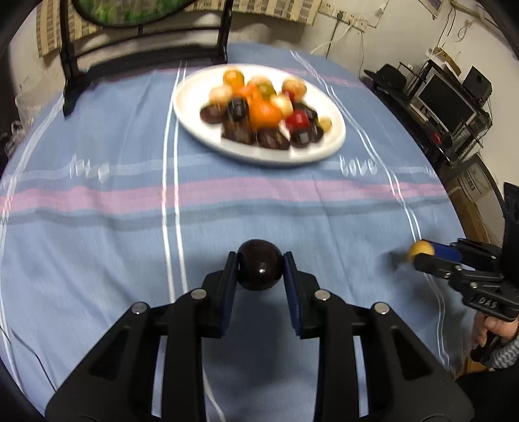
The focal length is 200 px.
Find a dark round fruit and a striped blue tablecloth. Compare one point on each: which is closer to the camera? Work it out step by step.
Dark round fruit: pixel (259, 265), depth ≈ 11.2 cm
Striped blue tablecloth: pixel (97, 243), depth ≈ 14.2 cm
Compare the depths: 11.2 < 14.2
Closer: dark round fruit
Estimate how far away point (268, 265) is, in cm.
11.2
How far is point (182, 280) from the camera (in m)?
0.153
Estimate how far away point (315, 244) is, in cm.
19.5
